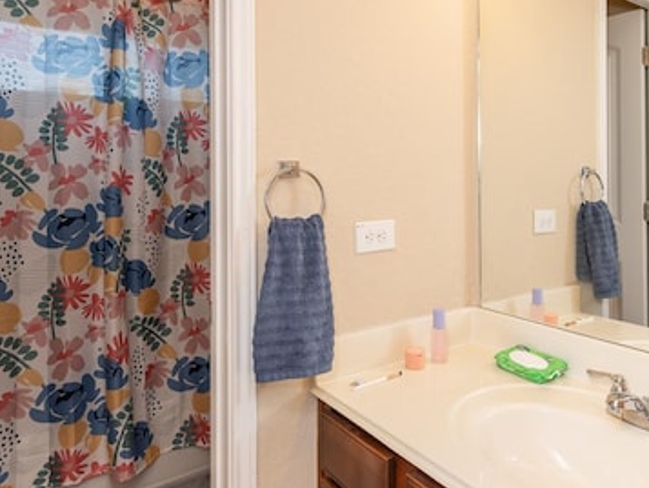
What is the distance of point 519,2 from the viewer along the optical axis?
4.33ft

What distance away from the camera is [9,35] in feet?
6.17

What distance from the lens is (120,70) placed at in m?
2.02

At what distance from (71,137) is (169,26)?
2.01 feet

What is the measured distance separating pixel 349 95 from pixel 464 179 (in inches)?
17.7

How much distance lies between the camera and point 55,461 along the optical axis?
2080 mm

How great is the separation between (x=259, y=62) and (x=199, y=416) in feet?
5.75

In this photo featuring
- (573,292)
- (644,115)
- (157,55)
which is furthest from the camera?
(157,55)

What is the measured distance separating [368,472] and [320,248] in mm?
474

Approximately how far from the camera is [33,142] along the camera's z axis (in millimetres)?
1952

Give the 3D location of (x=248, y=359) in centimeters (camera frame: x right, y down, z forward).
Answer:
(-16, 26, 115)

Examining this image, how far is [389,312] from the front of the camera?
1.31 meters

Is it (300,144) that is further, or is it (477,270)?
(477,270)

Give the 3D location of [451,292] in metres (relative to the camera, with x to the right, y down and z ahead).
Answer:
(0.38, 0.14, 1.41)

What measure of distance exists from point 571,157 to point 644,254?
0.32 meters

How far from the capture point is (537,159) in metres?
1.34

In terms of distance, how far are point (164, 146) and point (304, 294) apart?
135 centimetres

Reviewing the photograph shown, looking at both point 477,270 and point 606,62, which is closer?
point 606,62

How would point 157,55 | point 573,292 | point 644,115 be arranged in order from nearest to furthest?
point 644,115 < point 573,292 < point 157,55

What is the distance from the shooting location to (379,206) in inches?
49.9

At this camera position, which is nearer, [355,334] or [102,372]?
[355,334]

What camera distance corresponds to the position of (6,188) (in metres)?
1.93

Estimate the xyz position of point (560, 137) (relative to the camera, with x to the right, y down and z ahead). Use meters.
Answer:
(0.67, -0.30, 1.28)
